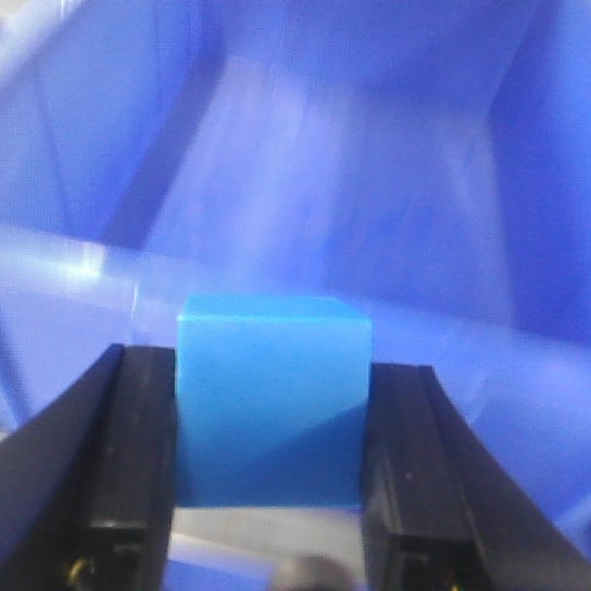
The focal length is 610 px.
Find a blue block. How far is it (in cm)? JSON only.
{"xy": [270, 368], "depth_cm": 10.1}
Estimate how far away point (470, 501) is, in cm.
7.8
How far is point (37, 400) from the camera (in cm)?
30.5
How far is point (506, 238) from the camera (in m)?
0.497
